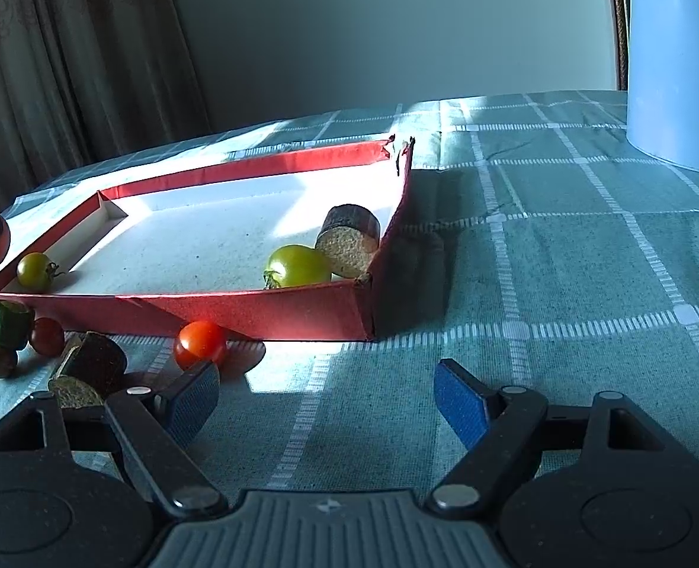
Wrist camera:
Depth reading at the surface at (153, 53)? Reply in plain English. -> Measured from the camera, the surface at (153, 53) is 112.5 centimetres away.
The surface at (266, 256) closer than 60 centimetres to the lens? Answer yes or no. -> Yes.
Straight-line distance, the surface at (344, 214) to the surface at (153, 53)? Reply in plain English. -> The estimated distance from the surface at (153, 53) to the surface at (344, 214) is 124.8 centimetres.
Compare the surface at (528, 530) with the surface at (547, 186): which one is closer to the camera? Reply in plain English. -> Looking at the surface at (528, 530) and the surface at (547, 186), the camera sits closer to the surface at (528, 530).
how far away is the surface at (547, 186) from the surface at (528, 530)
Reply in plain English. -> Measured in 3D, the distance from the surface at (528, 530) to the surface at (547, 186) is 30.4 centimetres.
